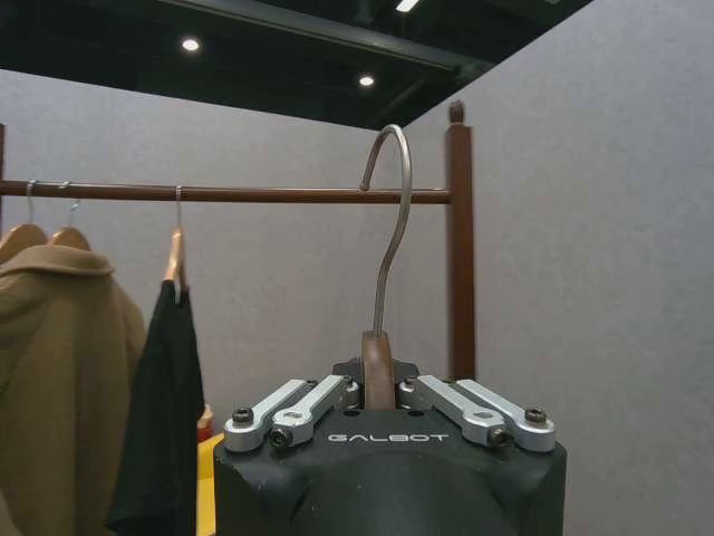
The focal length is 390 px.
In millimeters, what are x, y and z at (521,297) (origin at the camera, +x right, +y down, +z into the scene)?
(520, 143, 1226)

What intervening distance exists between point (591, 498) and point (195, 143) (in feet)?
7.423

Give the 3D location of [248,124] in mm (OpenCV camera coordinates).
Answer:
(-627, -740, 2242)

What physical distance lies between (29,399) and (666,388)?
4.326 ft

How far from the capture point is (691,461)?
92.7cm

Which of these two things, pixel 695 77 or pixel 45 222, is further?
pixel 45 222

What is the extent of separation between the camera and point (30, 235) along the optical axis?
69.2cm

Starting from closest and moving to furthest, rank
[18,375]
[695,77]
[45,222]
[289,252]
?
[18,375], [695,77], [45,222], [289,252]

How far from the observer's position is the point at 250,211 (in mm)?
2222

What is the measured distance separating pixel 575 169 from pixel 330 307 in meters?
1.582

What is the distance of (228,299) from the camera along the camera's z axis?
7.138ft

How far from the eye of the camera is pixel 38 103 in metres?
1.776

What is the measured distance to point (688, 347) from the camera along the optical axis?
0.941 meters

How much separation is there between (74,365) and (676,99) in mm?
1440

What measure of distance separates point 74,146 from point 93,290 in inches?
63.99

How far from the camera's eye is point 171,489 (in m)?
0.462

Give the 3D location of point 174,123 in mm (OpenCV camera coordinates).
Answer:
(-973, -689, 2061)

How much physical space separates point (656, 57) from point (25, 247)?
152.6 cm

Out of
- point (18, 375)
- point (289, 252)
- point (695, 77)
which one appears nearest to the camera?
point (18, 375)

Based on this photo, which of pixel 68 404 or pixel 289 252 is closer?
pixel 68 404

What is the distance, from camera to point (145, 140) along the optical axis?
2000 mm

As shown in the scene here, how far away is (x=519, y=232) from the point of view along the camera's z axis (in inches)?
50.05

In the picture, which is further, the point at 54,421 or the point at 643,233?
the point at 643,233
